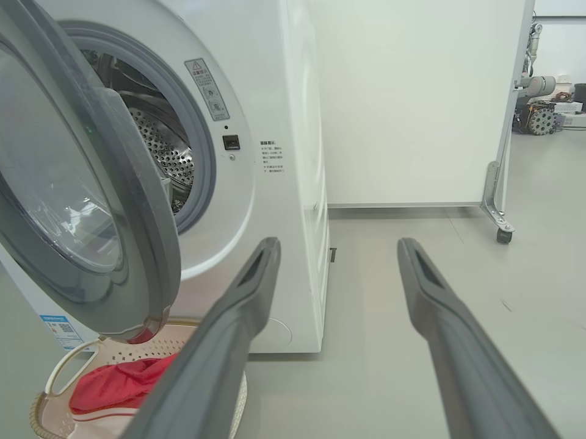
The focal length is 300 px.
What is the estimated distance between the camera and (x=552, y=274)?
74.3 cm

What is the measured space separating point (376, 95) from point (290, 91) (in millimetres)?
642

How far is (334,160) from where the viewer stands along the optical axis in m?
1.053

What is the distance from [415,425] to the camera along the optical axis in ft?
1.525

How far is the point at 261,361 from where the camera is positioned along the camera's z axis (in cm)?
64.0

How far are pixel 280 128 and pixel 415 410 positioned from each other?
0.528m

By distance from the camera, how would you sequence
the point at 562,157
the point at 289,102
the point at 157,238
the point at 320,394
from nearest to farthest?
1. the point at 157,238
2. the point at 289,102
3. the point at 320,394
4. the point at 562,157

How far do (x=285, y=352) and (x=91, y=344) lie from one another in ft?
1.199

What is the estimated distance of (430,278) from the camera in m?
0.091

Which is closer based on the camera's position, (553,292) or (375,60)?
(553,292)

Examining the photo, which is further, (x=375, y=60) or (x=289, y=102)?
(x=375, y=60)

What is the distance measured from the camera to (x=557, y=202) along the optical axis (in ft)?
3.622

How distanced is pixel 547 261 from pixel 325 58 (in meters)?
0.905

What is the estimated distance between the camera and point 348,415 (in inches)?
19.74

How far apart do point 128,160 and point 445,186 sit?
40.31 inches

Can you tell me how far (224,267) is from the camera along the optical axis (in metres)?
0.525

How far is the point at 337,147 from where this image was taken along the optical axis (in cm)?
103.2

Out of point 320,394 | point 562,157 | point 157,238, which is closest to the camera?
point 157,238

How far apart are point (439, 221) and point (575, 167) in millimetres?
1049

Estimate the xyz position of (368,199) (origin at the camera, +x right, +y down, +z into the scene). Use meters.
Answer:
(0.281, -0.077, 1.091)

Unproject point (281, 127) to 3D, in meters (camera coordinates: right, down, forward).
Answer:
(-0.014, -0.123, 0.413)

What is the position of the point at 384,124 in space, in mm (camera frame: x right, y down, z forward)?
(299, -312, 969)
